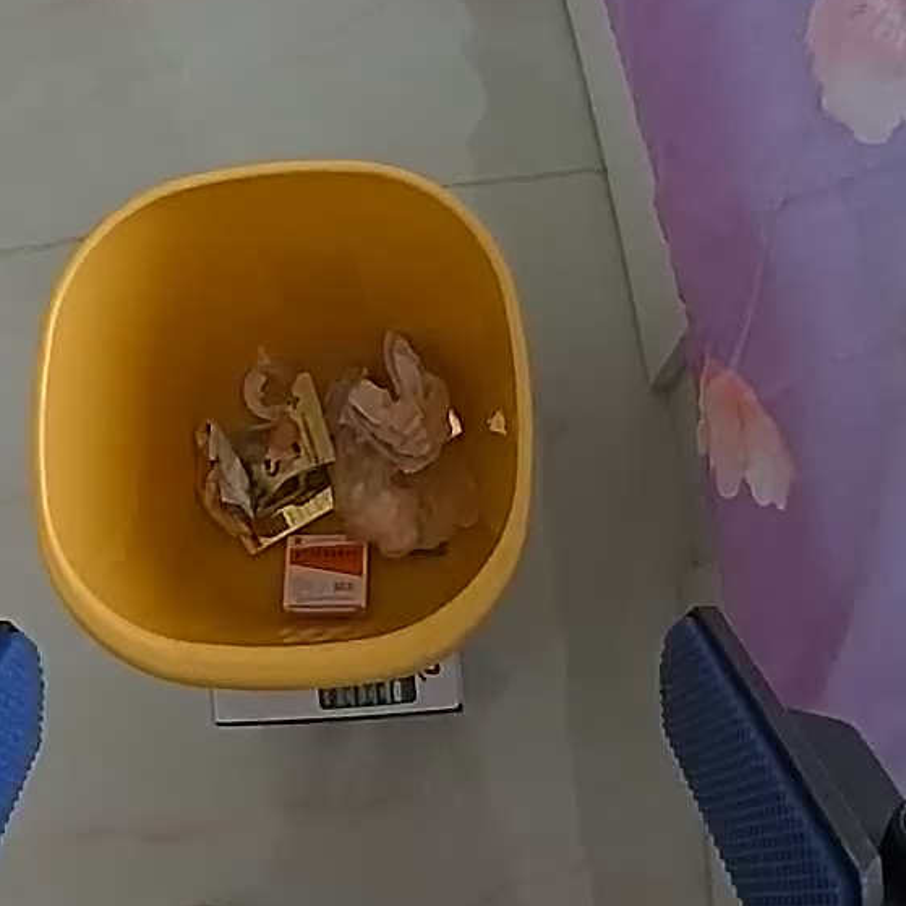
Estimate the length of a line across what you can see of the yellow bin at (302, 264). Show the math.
True size ≈ 22.8 cm
Opposite edges: (276, 166), (289, 689)
Size in pixels = √((289 − 276)² + (689 − 166)²) = 523 px
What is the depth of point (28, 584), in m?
0.786
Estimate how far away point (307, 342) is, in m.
0.611
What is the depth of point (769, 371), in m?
0.352
